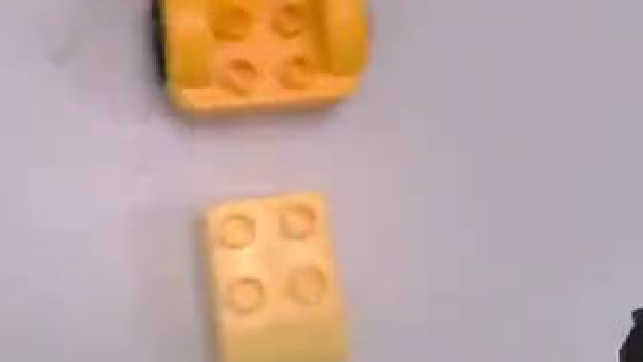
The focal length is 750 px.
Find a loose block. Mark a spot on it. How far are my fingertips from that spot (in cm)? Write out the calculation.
Where the fingertips would meet: pixel (264, 353), depth ≈ 9.5 cm
Loose block: pixel (276, 295), depth ≈ 19.2 cm
Forward = object depth - fingertip depth = 19.2 - 9.5 = 9.7 cm
Right of the fingertips ≈ 0.3 cm
Down from the fingertips ≈ 2.0 cm
Distance = √(forward² + right² + down²) = √(9.7² + 0.3² + 2.0²) = 9.9 cm
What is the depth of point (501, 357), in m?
0.21
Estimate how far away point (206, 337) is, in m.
0.20
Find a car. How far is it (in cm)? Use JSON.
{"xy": [258, 25], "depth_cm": 21.2}
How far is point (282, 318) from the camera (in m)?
0.19
